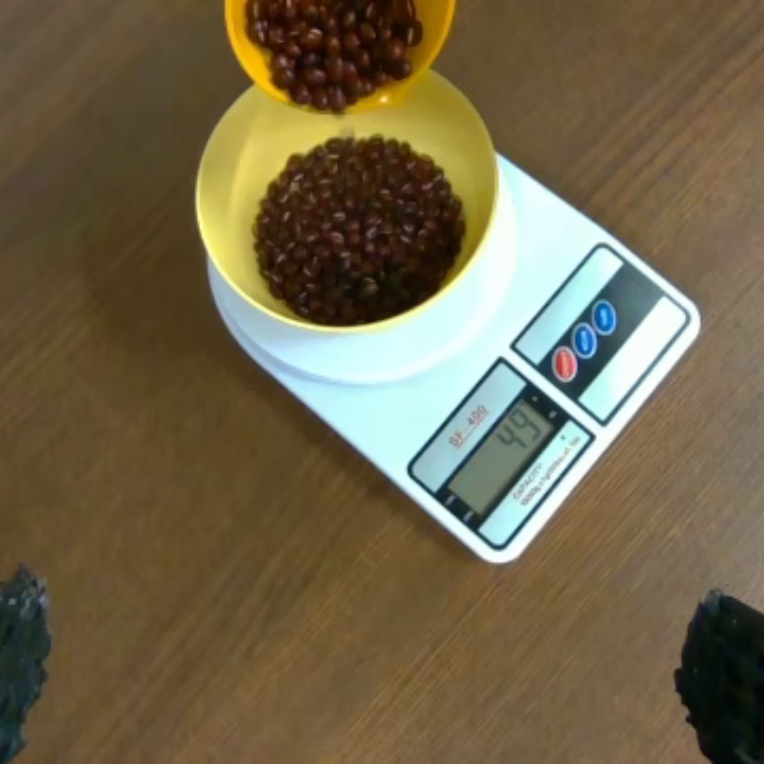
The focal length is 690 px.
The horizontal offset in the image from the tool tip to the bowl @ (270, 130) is 4.6 centimetres left.
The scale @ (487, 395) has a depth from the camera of 31.1 centimetres.
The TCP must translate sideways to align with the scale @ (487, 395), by 5.0 centimetres right.
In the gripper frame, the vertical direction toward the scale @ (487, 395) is down.
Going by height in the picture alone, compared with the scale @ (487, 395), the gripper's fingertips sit lower.
